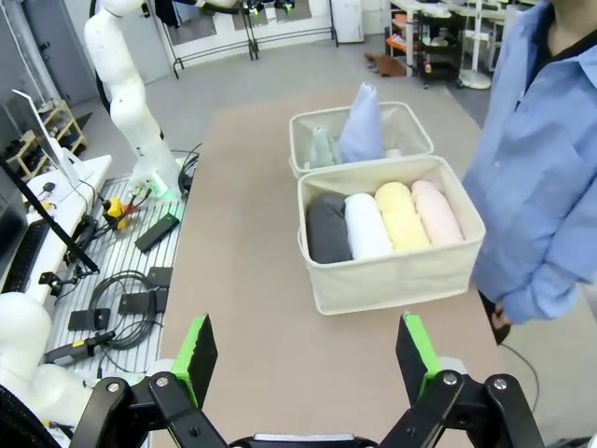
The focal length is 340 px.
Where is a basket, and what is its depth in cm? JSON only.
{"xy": [434, 273], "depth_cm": 50.4}
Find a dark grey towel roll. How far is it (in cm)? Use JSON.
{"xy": [326, 223], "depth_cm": 60.3}
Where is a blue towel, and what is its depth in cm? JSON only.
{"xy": [361, 145], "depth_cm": 70.2}
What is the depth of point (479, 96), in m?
2.64
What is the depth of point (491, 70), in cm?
288.3
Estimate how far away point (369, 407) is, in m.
0.47
